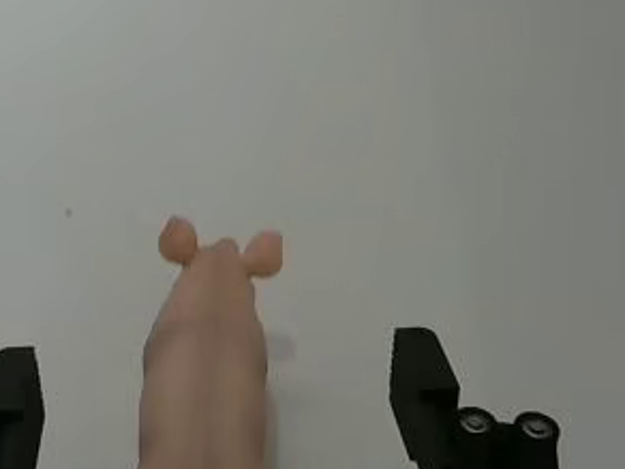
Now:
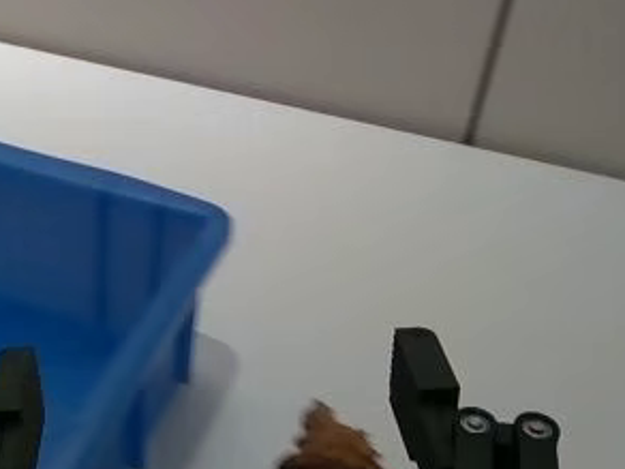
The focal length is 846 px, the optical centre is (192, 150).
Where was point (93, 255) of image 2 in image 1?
out of view
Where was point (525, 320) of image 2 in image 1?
[194, 4]
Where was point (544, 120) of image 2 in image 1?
out of view
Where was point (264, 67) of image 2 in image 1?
out of view
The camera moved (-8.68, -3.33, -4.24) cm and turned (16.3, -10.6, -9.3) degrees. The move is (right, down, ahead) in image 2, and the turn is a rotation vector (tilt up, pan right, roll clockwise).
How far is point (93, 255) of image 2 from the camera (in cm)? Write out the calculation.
In image 1: out of view, so can't triangulate
Depth by eye ~ 34.4 cm
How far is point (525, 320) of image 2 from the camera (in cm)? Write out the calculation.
In image 1: (194, 4)
Lens distortion: small
With the camera's turn undone = (194, 4) rotated by (-16.3, 10.6, 9.3) degrees = (356, 261)
Shift in x = 356 - 525 = -169 px
Pixels from centre = 356 - 192 = 164 px
Depth = (focal length * move right - pixels from centre * move ahead) / shift = (846 * (-8.68) - 164 * (-4.24)) / (-169) = (-7343.28 - (-695.36)) / (-169) = -6647.92 / (-169) = 39.3 cm
